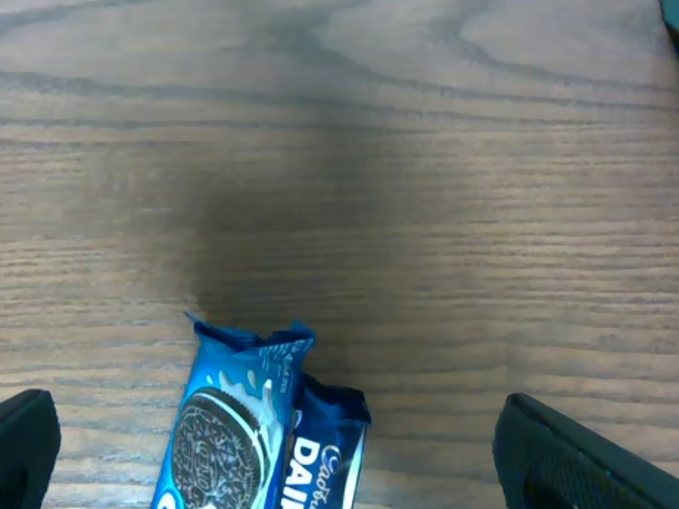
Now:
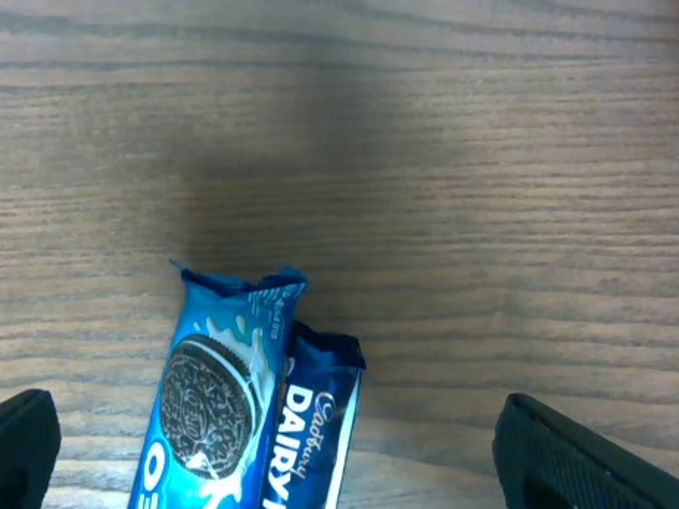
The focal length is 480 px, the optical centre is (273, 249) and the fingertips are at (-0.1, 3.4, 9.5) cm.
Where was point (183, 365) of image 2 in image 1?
[196, 417]
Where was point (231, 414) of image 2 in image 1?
[241, 466]
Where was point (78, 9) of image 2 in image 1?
[103, 72]
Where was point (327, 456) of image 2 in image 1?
out of view
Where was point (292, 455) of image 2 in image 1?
[299, 508]
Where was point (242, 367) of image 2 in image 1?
[252, 420]
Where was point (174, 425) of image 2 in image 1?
[185, 477]
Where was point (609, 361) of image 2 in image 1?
[608, 417]
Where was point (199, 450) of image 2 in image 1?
[209, 502]
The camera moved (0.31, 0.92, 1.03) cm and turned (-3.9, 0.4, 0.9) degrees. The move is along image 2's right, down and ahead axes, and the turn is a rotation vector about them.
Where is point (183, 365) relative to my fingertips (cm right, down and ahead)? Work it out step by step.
Same point in image 1: (196, 417)
Lens distortion: small
Corrected for the turn = (196, 417) rotated by (3.9, -0.4, -0.9) degrees = (197, 382)
Parallax in y = 382 - 365 = 17 px
Pixels from centre = 382 - 249 = 133 px
Depth = (focal length * move down - pixels from centre * move ahead) / parallax = (480 * 0.92 - 133 * 1.03) / 17 = (441.6 - 136.99) / 17 = 304.61 / 17 = 17.9 cm
Right of the camera = (x - centre x) * depth / focal length = (183 - 273) * 17.9 / 480 = -3.4 cm
Down from the camera = (y - centre y) * depth / focal length = (365 - 249) * 17.9 / 480 = 4.3 cm
From the fingertips = (right, down, depth) - fingertips = (-3.4, 4.3, 17.9) - (-0.1, 3.4, 9.5) = (-3.3, 0.9, 8.4) cm
Between the fingers? no
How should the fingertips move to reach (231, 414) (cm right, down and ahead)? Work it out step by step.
Same point in image 1: (241, 466)
Lens distortion: small, but there's too little parallax to triangulate reliably
Estimated depth ~ 16.5 cm
Right of the camera = (x - centre x) * depth / focal length = (231 - 273) * 16.5 / 480 = -1.4 cm
Down from the camera = (y - centre y) * depth / focal length = (414 - 249) * 16.5 / 480 = 5.7 cm
From the fingertips = (right, down, depth) - fingertips = (-1.4, 5.7, 16.5) - (-0.1, 3.4, 9.5) = (-1.3, 2.3, 7.0) cm
Between the fingers? no
